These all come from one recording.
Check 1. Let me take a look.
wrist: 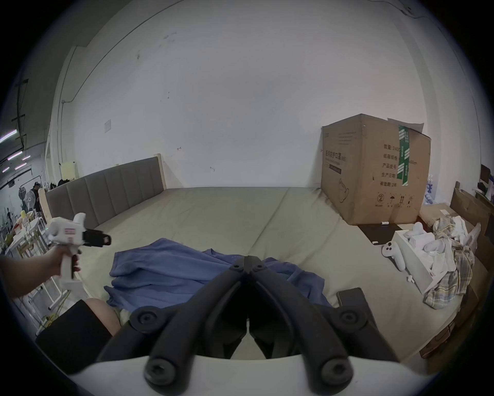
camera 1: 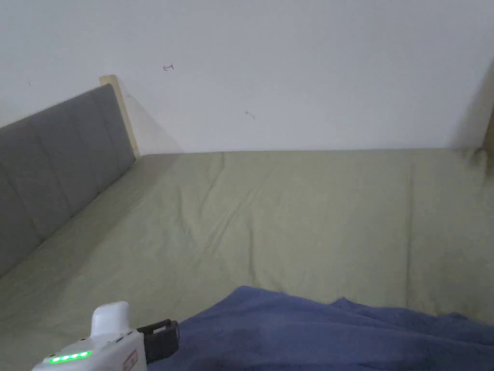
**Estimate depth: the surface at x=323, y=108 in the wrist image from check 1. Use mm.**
893 millimeters

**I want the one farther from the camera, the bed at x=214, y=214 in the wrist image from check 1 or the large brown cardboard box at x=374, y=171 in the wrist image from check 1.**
the bed

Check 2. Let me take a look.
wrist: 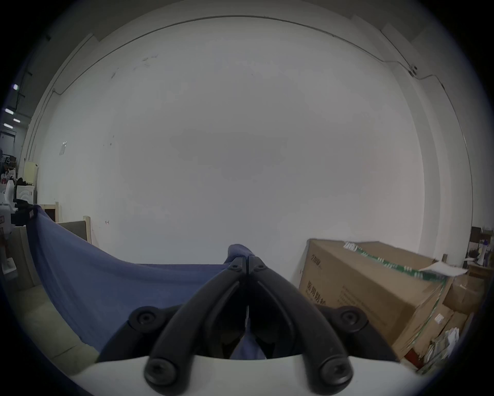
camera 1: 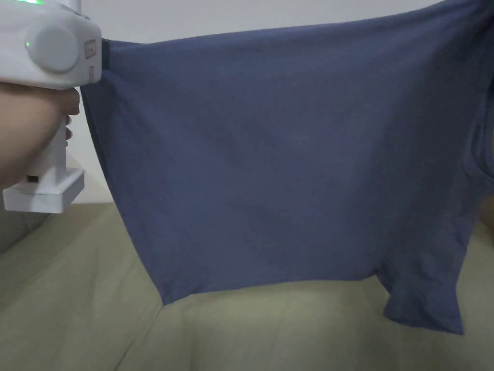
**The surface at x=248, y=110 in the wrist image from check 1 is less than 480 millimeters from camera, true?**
no

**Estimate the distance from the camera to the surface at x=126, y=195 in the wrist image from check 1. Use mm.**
903 millimeters

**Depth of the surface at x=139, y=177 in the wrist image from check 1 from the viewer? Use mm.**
1033 millimeters

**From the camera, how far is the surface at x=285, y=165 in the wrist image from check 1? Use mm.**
1116 millimeters

